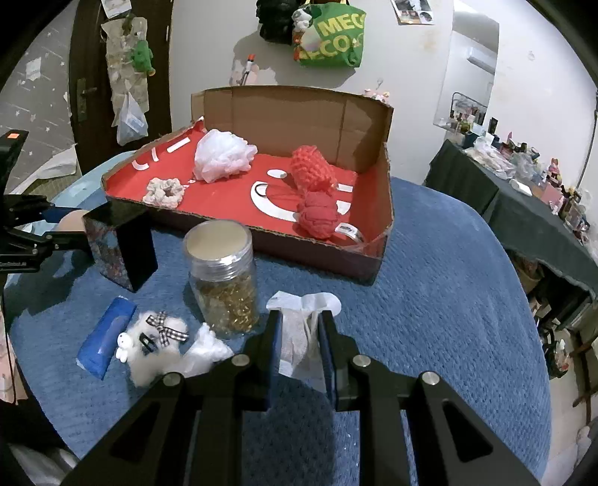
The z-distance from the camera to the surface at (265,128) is 36.8 centimetres.
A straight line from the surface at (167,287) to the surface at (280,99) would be 34.5 centimetres long.
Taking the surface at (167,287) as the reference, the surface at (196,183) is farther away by 12.7 centimetres.
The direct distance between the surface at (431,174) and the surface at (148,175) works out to 133.4 centimetres.
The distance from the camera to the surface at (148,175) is 28.5 centimetres.
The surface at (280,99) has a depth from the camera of 32.5 centimetres.
